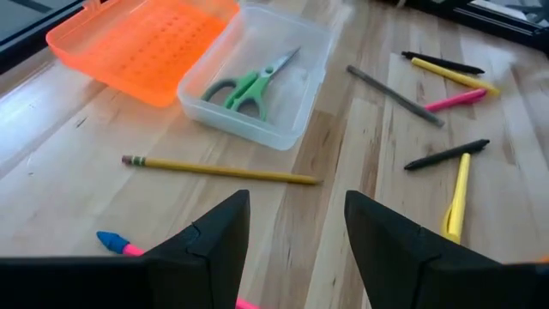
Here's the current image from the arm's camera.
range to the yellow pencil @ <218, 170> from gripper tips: 16.6cm
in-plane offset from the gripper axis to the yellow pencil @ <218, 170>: left by 6.6cm, then down by 4.6cm
